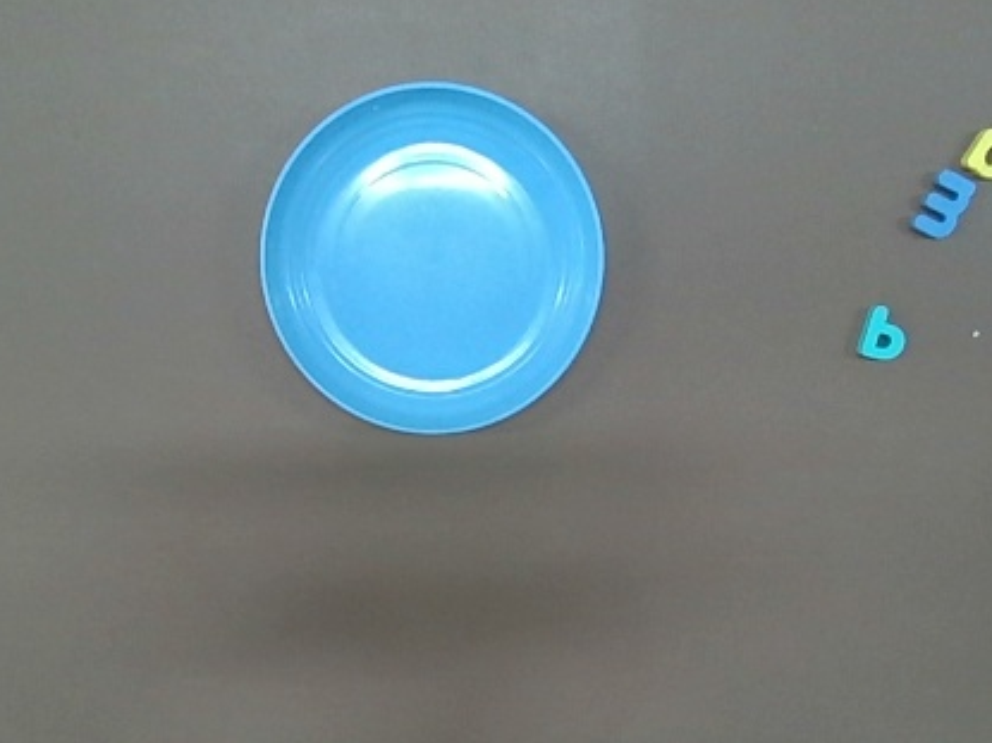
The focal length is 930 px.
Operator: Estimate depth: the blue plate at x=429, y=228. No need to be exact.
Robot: 54 centimetres
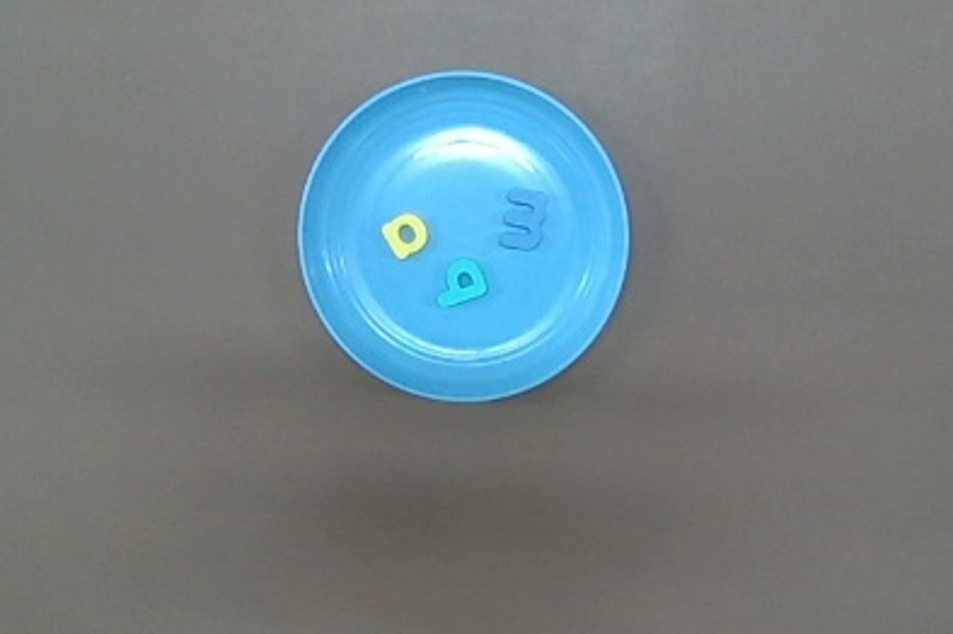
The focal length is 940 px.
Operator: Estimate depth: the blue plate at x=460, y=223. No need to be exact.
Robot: 58 centimetres
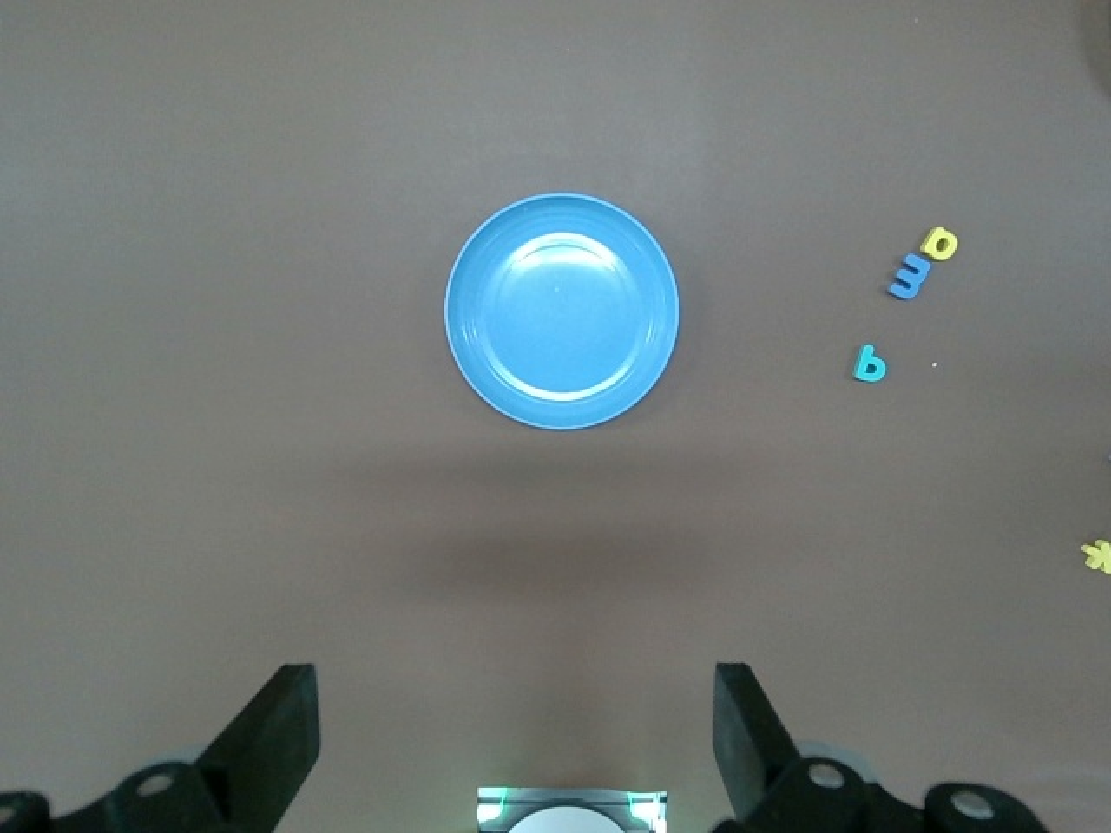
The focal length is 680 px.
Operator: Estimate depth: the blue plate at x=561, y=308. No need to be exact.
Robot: 58 centimetres
